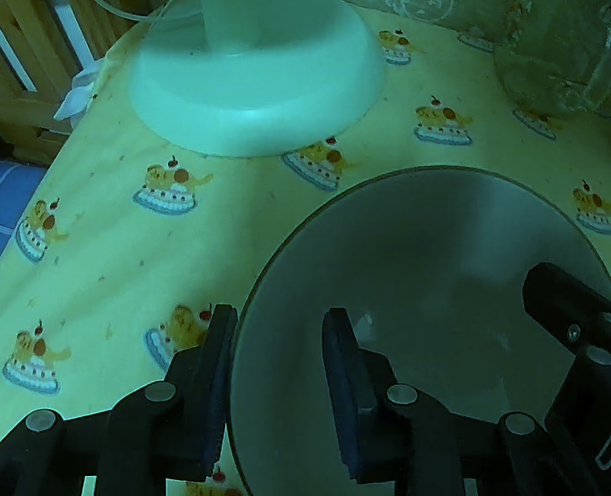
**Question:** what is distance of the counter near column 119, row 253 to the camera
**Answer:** About 18.4cm.

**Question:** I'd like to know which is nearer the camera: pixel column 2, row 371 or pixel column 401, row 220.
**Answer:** Pixel column 401, row 220.

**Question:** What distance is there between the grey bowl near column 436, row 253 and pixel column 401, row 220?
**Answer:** About 1.9cm.

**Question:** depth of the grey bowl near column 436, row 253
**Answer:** About 13.0cm.

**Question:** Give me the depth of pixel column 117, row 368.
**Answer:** About 16.2cm.

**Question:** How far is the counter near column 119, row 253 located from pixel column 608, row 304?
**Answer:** About 20.2cm.

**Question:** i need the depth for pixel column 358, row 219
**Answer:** About 11.8cm.

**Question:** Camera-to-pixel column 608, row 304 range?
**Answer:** About 8.6cm.

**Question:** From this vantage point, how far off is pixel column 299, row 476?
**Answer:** About 9.9cm.

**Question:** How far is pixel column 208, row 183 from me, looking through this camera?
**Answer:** About 20.4cm.

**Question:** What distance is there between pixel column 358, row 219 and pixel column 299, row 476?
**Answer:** About 7.7cm.

